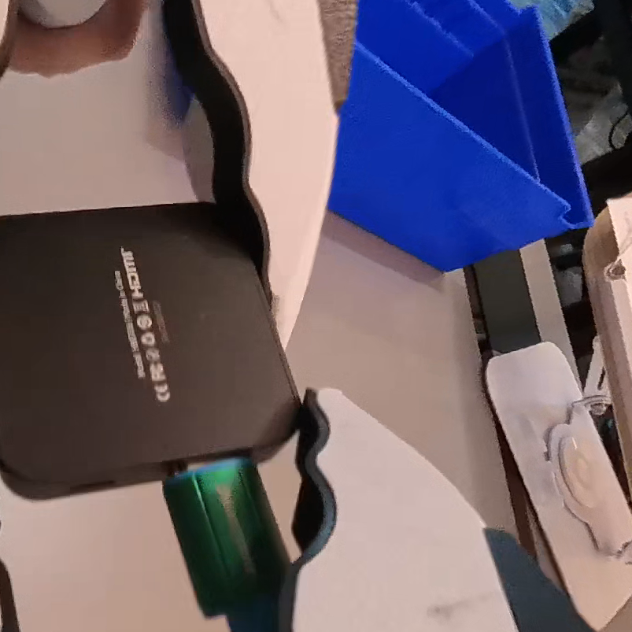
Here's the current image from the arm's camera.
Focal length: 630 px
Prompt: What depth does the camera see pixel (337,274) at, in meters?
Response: I'd estimate 0.462 meters.

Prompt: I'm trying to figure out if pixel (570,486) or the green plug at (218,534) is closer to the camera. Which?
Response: Should be the green plug at (218,534).

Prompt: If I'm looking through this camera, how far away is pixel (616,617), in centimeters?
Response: Depth: 56.6 centimeters.

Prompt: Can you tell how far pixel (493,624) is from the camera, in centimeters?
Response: It's about 7.9 centimeters away.

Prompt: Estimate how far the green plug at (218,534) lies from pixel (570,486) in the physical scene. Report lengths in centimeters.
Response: 52.1 centimeters

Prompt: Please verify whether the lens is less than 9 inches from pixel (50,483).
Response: Yes

